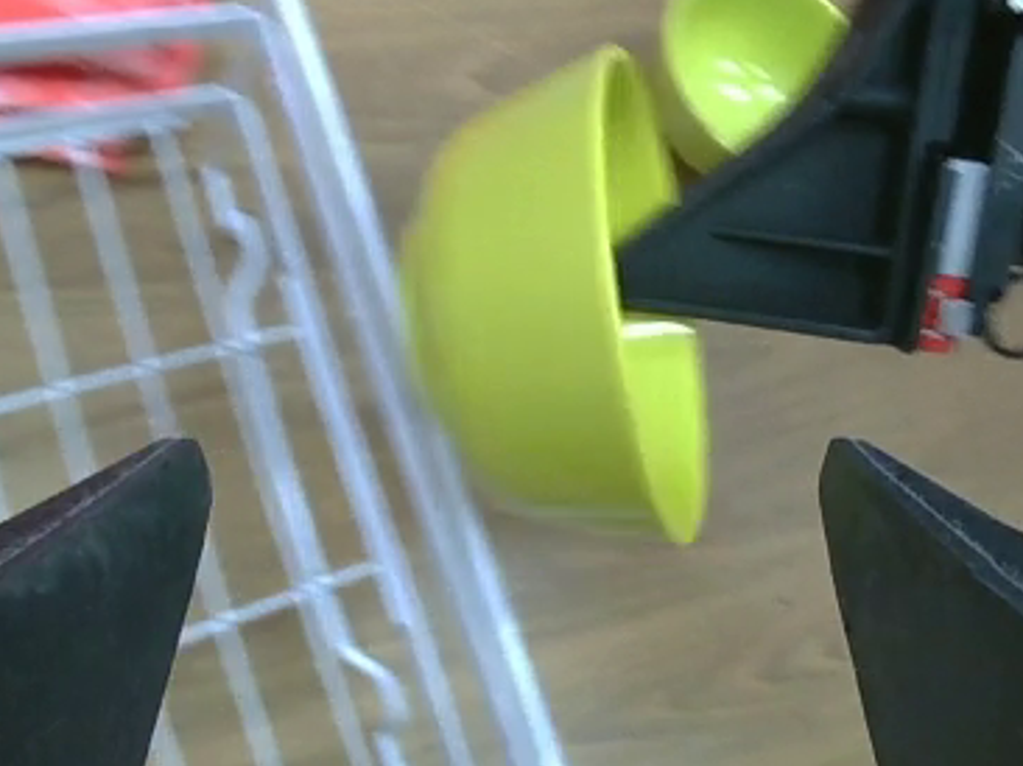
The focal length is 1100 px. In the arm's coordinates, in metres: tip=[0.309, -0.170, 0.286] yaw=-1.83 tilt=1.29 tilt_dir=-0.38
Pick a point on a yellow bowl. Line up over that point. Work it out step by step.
Yellow bowl: at (571, 401)
Going straight down, the gripper lands at: (235, 657)
Gap right in the image ≈ 0.028 m
Gap up in the image ≈ 0.027 m
Image right, in the arm's axes = (cos(yaw), sin(yaw)) = (cos(-1.83), sin(-1.83)) = (-0.256, -0.967)
Image up, in the arm's axes = (-sin(yaw), cos(yaw)) = (0.967, -0.256)
Move = gap right × image right + gap up × image up = 0.028 × (-0.256, -0.967) + 0.027 × (0.967, -0.256) = (0.019, -0.034) m
Target = tip + move = (0.309, -0.170) + (0.019, -0.034) = (0.328, -0.204) m
Length of the move = √(0.019² + (-0.034)²) = 0.039 m
Lined up already (within 0.02 m)? 0.039 ≥ 0.02, so no
